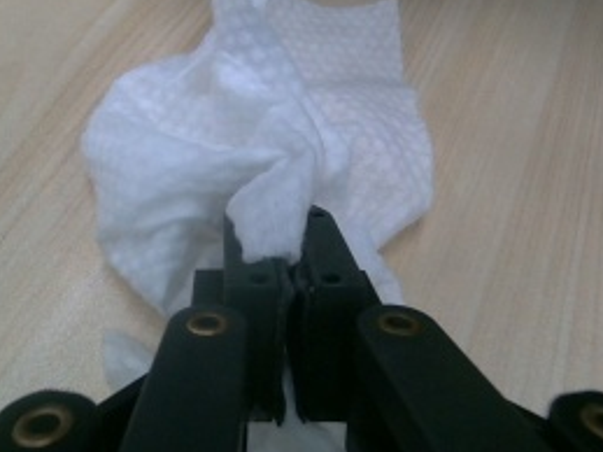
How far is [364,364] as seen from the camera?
2.68 inches

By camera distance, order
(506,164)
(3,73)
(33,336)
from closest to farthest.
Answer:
1. (33,336)
2. (3,73)
3. (506,164)

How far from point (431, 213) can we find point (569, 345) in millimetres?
43

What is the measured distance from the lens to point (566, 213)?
0.15 m

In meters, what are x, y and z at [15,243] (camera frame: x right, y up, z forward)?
(-0.063, -0.004, 0.103)

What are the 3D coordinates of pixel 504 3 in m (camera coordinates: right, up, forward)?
(0.067, 0.075, 0.178)

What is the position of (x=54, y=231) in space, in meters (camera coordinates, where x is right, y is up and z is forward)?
(-0.055, -0.001, 0.107)

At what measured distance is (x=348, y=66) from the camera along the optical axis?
0.14 metres

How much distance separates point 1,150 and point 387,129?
91 millimetres

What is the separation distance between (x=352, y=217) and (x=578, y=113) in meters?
0.10

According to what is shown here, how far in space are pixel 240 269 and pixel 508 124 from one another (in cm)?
10.6

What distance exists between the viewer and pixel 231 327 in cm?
6.9

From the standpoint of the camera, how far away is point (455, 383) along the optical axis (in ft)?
0.20

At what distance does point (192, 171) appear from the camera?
0.09m

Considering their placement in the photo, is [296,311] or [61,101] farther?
[61,101]

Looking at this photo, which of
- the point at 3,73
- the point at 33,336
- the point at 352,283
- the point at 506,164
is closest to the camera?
the point at 352,283

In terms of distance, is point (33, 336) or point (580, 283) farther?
point (580, 283)

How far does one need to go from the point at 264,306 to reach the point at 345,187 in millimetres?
35

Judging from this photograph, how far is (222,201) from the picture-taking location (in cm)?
9.4

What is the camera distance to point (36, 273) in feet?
0.34

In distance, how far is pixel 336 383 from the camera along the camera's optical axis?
7.9 centimetres

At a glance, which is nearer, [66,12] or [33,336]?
[33,336]

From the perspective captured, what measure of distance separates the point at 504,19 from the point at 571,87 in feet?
0.10
